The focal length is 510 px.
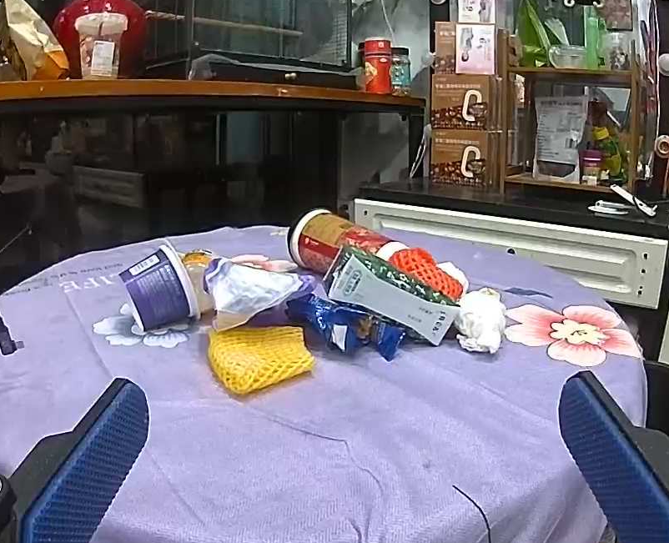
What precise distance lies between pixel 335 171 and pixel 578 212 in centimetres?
103.1

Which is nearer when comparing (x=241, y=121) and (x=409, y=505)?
(x=409, y=505)

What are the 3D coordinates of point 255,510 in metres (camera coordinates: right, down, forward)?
(-0.045, 0.135, 0.266)

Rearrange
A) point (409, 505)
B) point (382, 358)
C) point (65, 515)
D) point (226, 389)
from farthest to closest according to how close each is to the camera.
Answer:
point (382, 358) → point (226, 389) → point (409, 505) → point (65, 515)

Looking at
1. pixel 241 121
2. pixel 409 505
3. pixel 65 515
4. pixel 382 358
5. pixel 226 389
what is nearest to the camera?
pixel 65 515

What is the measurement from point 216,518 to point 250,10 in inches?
54.45

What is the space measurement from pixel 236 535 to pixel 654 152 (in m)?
1.33

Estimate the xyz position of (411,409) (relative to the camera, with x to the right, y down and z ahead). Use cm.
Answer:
(5.7, 10.3, 37.1)

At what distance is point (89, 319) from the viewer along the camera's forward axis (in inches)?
20.53

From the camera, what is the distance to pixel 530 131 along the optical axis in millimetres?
1302

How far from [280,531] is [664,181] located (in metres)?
1.31

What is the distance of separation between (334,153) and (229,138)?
49.9 cm

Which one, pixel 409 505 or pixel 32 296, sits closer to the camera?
pixel 409 505

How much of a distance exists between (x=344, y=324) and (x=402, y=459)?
0.15 metres

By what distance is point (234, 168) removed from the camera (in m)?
1.92

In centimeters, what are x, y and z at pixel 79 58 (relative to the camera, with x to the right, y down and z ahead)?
(-46.9, -37.7, 79.0)

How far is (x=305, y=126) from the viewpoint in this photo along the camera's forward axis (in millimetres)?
1829

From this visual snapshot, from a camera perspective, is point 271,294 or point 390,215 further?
point 390,215

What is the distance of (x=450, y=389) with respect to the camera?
400mm

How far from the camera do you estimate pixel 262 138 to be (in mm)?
1952

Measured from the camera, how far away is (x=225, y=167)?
1901mm

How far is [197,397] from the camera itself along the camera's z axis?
0.38 meters

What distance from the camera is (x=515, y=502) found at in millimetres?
272
